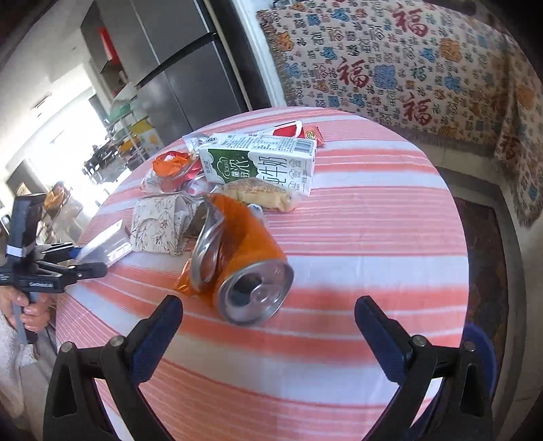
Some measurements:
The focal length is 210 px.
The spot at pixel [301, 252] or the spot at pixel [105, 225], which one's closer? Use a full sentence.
Comparing the spot at pixel [105, 225] with the spot at pixel [301, 252], the nearer to the camera is the spot at pixel [301, 252].
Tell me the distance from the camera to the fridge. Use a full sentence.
The fridge sits 76.2 centimeters from the camera.
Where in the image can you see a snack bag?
[258, 197]
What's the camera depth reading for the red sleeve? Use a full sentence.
I don't see any red sleeve in this image.
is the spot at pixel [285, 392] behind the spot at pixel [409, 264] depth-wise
no
